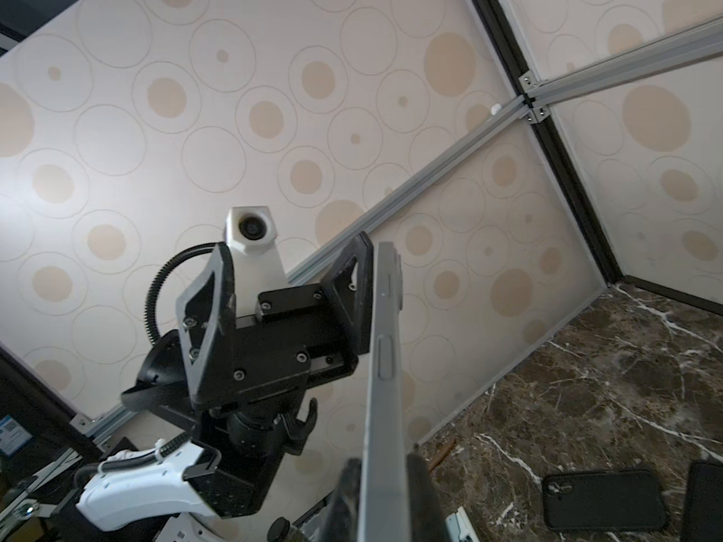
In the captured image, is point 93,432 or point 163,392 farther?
point 93,432

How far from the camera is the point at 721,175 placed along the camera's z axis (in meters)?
0.487

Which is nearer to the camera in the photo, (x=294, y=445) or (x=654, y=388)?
(x=294, y=445)

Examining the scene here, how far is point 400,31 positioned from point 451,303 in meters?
0.504

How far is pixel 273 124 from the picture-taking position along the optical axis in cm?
66.9

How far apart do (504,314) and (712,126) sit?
0.476m

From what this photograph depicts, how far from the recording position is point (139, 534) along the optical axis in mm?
453

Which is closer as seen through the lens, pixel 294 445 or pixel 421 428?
pixel 294 445

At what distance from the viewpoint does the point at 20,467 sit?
2.805 ft

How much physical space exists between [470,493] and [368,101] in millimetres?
666

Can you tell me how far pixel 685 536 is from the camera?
416 mm

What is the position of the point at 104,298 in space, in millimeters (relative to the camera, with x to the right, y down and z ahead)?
(-444, 44, 690)

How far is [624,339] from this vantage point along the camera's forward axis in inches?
26.11

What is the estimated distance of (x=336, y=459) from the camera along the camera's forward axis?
0.835m

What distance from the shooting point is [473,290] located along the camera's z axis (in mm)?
802

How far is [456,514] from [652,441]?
30.4 cm

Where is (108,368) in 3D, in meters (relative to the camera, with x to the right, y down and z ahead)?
(-0.454, 0.163, 0.718)
